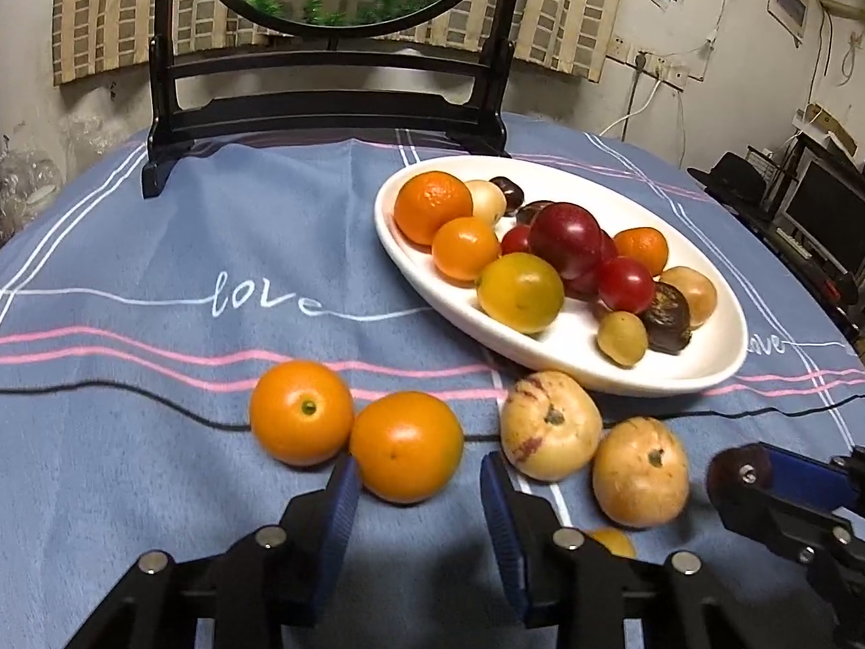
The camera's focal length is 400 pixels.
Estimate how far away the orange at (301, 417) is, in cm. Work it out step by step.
Real size ≈ 3.6 cm
Opposite edges: (301, 360), (301, 466)
Apparent size = 466 - 360 = 106 px
Depth = focal length · real size / apparent size = 400 · 3.6 / 106 = 13.6 cm
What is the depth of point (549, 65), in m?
0.744
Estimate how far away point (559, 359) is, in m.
0.148
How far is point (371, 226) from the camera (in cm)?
24.7
